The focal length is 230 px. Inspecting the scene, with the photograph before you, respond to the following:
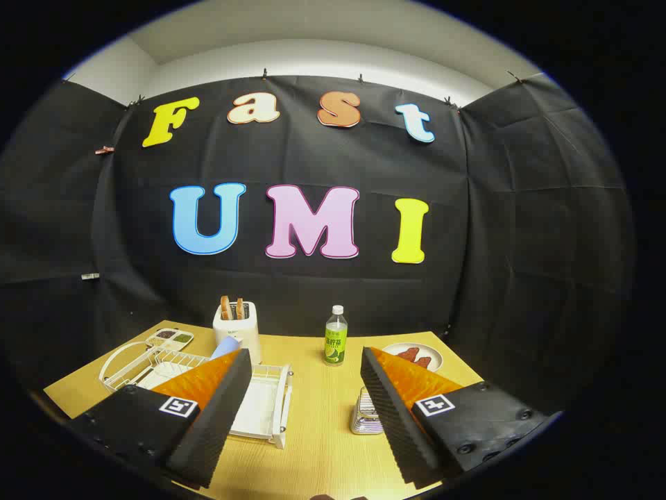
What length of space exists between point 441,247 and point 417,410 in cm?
98.3

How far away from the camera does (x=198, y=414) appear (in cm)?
5.4

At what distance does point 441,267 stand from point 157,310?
1299 millimetres

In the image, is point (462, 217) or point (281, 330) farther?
point (462, 217)

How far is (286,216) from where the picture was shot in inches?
32.11

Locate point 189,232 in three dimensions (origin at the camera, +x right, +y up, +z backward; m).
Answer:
(-0.552, 0.085, -0.750)

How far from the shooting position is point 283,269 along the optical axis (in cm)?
82.4

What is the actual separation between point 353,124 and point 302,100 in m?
0.27

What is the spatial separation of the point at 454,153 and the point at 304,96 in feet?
2.54

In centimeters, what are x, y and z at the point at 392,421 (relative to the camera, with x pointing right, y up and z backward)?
(2.9, -8.5, -6.9)

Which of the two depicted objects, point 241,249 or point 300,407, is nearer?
point 300,407

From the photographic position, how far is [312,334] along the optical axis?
85.5 centimetres

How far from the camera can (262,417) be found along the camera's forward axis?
0.33 meters

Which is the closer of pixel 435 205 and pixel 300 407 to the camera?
pixel 300 407

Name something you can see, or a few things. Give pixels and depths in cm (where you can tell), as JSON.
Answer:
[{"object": "small ribbed metal basket", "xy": [365, 415], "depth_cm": 32.0}, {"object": "white wire dish rack", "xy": [263, 407]}, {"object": "small divided dish", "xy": [171, 338], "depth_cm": 57.0}, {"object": "wooden table", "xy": [318, 444]}, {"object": "white toaster", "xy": [239, 327], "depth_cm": 50.9}, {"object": "green-labelled bottle", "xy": [335, 337], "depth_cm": 56.4}]

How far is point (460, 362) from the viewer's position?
1.800 feet

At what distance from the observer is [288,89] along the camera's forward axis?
77.9cm

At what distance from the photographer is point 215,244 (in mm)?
773
